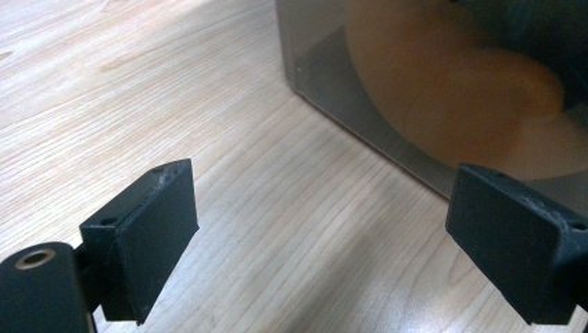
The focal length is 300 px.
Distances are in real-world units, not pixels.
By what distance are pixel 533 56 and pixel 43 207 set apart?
209 millimetres

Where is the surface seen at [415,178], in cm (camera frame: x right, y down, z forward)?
(6.5, 0.6, 16.0)

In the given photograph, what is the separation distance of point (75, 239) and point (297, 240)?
0.10m

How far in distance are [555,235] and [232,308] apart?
11.3 centimetres

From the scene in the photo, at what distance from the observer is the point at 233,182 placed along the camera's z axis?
0.15 metres

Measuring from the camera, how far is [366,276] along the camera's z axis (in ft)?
0.44

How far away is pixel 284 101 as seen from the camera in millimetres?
183

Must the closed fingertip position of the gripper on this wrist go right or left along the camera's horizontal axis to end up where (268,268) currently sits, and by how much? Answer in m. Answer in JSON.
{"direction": "left", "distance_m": 0.021}

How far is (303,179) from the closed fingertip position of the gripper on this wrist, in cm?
4.4

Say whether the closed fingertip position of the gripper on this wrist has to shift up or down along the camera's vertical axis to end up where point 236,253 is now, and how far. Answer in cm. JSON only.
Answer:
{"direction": "down", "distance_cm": 3.2}

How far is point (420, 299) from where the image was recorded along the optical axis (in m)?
0.13

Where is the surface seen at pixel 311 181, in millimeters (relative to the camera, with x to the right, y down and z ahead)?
(9, 7, 157)

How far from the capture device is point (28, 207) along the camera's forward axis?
14.5 centimetres

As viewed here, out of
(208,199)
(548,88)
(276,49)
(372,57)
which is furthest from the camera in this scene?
(276,49)

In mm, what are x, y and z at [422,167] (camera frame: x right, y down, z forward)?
(64, 0, 149)

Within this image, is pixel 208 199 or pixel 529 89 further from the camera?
pixel 208 199

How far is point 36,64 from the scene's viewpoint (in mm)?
192

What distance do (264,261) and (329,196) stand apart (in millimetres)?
45

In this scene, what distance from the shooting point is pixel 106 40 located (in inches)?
8.06

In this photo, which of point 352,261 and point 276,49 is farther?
point 276,49

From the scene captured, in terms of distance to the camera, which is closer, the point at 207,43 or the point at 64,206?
the point at 64,206

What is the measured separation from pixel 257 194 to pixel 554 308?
11.6cm

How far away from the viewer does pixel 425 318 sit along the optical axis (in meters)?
0.13

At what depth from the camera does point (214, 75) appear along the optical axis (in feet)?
0.63

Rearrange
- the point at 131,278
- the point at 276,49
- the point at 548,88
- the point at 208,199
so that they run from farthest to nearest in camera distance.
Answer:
the point at 276,49 → the point at 208,199 → the point at 548,88 → the point at 131,278

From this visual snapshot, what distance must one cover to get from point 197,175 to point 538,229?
0.14 metres

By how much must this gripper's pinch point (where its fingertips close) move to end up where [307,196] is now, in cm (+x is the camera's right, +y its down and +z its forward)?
(-0.3, 0.7, 3.9)
